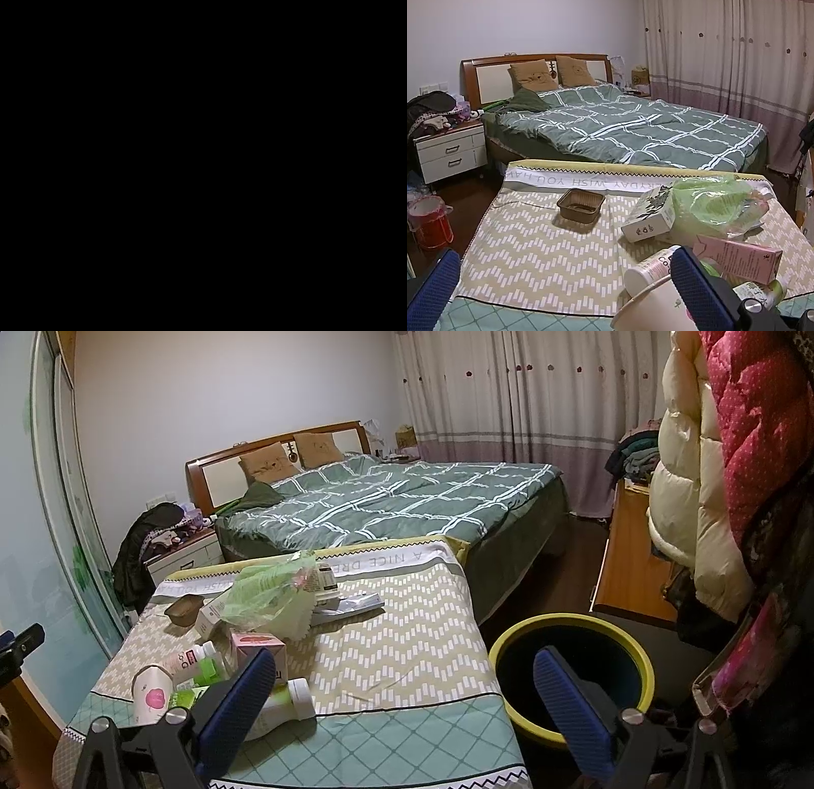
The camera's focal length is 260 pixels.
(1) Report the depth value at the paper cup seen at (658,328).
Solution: 0.20 metres.
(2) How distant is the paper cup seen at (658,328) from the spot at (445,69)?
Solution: 2.46 metres.
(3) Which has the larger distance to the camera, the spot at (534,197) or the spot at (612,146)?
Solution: The spot at (612,146).
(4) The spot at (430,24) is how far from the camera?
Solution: 1.62 metres.
